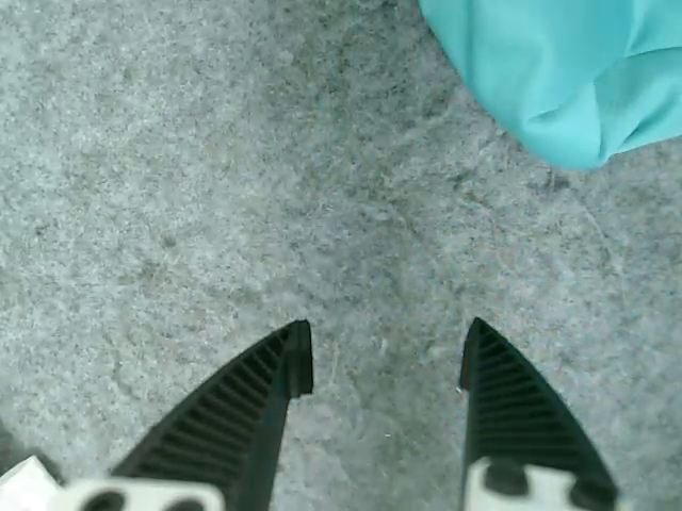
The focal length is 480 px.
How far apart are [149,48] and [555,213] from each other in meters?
0.18

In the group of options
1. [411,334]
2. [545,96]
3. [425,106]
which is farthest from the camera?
[411,334]

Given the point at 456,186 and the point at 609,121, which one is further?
the point at 456,186

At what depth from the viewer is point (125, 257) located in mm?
216

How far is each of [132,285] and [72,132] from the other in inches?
2.75

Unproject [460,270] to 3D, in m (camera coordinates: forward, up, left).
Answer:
(0.215, -0.007, -0.054)

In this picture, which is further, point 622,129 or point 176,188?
point 176,188

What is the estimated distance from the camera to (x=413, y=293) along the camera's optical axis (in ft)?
0.71

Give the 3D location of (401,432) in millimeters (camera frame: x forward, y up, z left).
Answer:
(235, -86, -30)

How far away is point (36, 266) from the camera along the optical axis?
0.22m

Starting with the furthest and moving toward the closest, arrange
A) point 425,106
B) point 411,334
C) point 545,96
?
point 411,334 > point 425,106 > point 545,96

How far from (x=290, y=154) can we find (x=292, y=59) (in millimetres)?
38

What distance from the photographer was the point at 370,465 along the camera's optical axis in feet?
0.79

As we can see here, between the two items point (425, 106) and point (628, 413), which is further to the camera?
point (628, 413)

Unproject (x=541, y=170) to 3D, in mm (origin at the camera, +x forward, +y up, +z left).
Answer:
(204, 36, -86)

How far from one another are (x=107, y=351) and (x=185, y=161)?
98 millimetres

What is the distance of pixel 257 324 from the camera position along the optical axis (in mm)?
222

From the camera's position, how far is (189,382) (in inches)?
9.03

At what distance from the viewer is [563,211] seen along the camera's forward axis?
0.683 ft

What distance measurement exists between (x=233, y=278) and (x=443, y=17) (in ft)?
0.45

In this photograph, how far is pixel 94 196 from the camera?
0.21 metres

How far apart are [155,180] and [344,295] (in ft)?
0.32

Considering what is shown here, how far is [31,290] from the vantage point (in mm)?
220
